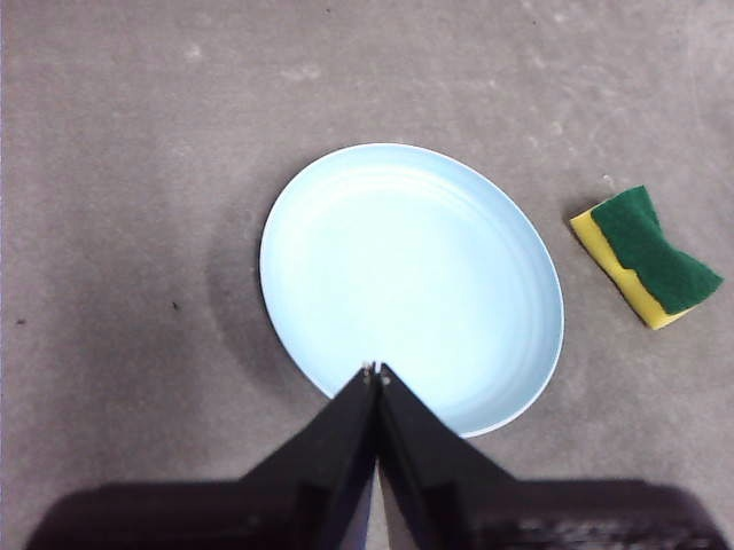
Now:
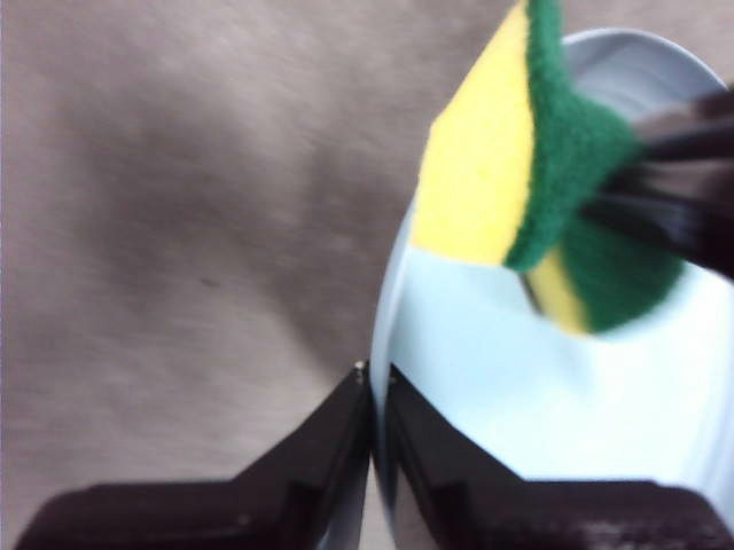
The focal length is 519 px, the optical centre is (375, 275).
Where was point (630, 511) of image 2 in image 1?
on the gripper
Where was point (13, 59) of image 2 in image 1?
[311, 110]
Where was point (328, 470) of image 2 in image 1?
on the gripper
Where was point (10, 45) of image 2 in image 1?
[311, 102]
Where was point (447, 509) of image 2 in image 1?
on the gripper
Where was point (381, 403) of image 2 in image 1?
on the gripper
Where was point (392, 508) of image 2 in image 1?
on the gripper
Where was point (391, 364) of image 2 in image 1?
on the gripper
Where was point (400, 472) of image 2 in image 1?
on the gripper
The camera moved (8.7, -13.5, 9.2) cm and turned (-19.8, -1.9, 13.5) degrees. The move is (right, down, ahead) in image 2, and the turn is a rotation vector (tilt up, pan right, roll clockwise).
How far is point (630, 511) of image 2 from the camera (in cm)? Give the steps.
Same point in image 1: it moves with the camera, so can't triangulate
Depth ≈ 5.3 cm
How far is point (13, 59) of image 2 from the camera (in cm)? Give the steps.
Same point in image 1: (311, 110)
Lens distortion: small
With the camera's turn undone = (311, 110) rotated by (19.8, 1.9, -13.5) degrees = (251, -95)
Parallax in x = 251 − 13 = 238 px
Pixels from centre = 251 − 375 = -124 px
Depth = (focal length × move right − pixels from centre × move ahead) ÷ parallax = (519 × 8.7 − (-124) × 9.2) ÷ 238 = (4515.3 − (-1140.8)) ÷ 238 = 5656.1 ÷ 238 = 23.8 cm
